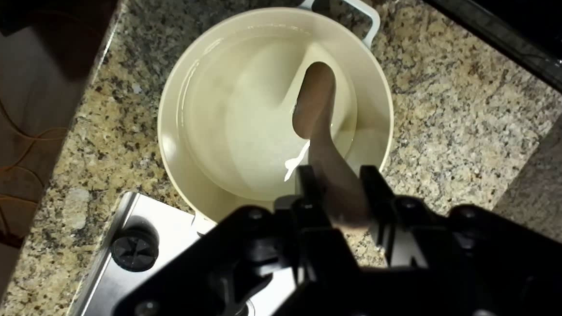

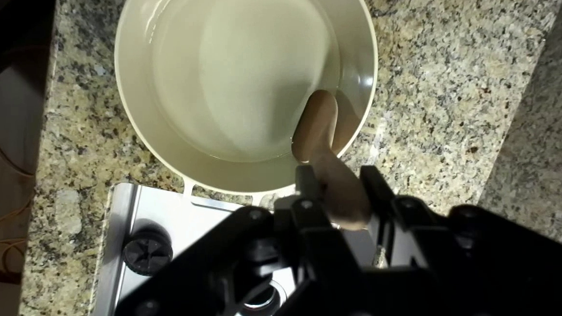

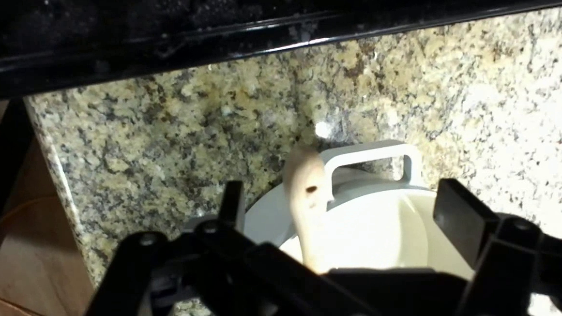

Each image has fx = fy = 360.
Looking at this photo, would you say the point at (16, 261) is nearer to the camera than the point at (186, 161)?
no

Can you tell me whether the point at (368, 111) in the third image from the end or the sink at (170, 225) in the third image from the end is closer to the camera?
point at (368, 111) in the third image from the end

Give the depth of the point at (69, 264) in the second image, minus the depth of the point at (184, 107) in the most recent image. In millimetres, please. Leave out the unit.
169

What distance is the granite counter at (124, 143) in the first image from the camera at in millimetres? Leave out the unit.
458

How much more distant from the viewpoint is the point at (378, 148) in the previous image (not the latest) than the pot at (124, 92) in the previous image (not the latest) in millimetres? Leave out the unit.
171

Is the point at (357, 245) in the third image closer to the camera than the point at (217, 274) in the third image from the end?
no

